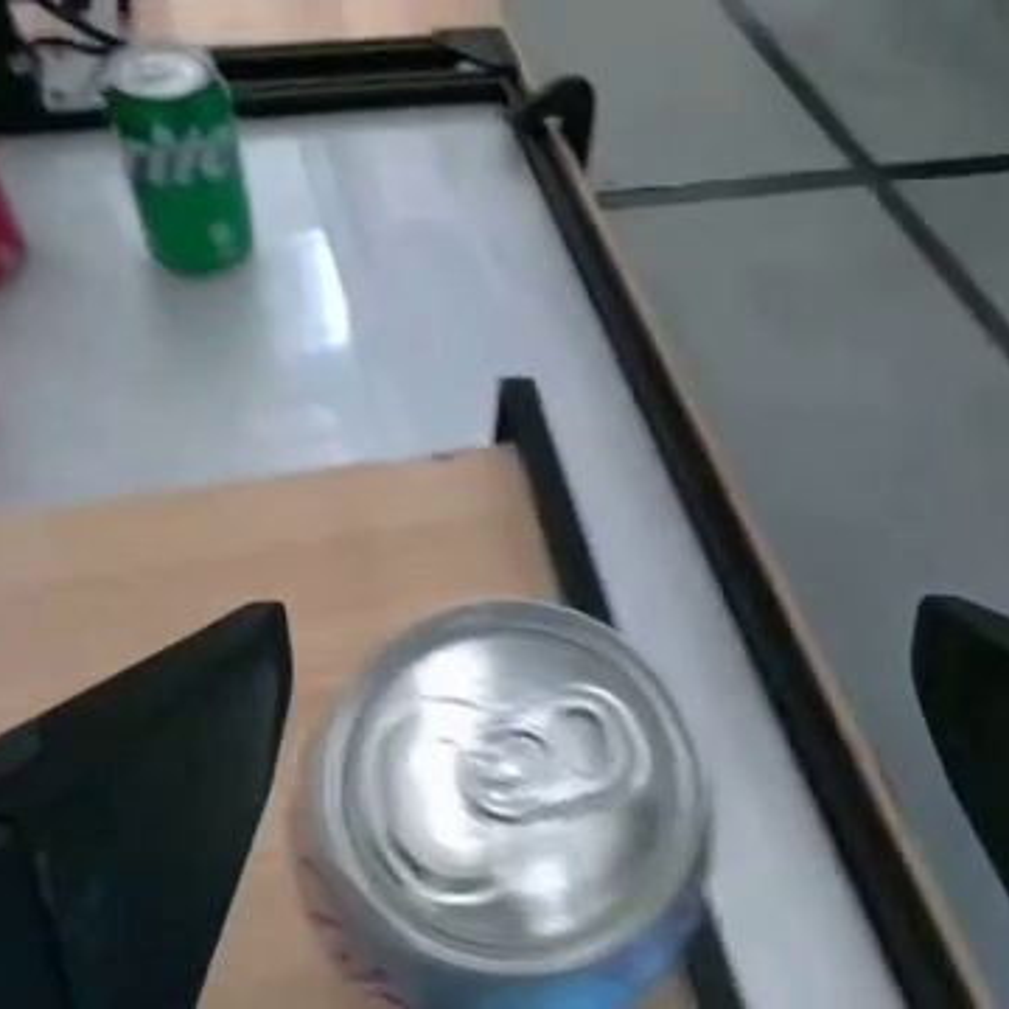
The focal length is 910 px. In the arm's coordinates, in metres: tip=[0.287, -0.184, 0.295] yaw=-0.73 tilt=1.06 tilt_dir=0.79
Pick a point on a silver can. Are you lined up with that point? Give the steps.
Silver can: pixel (500, 814)
Going straight down, the gripper lands at: (574, 753)
Error right in the picture ≈ -0.010 m
Error up in the picture ≈ -0.009 m
Picture right, in the arm's axes = (cos(yaw), sin(yaw)) = (cos(-0.73), sin(-0.73)) = (0.745, -0.667)
Picture up, in the arm's axes = (-sin(yaw), cos(yaw)) = (0.667, 0.745)
Move = error right * picture right + error up * picture up = -0.010 * (0.745, -0.667) + (-0.009) * (0.667, 0.745) = (-0.013, 0.000) m
Goal = tip + move = (0.287, -0.184) + (-0.013, 0.000) = (0.274, -0.184) m
Distance to move = sqrt((-0.013)^2 + 0.000^2) = 0.013 m
Lined up (within 0.02 m)? 0.013 < 0.02, so yes
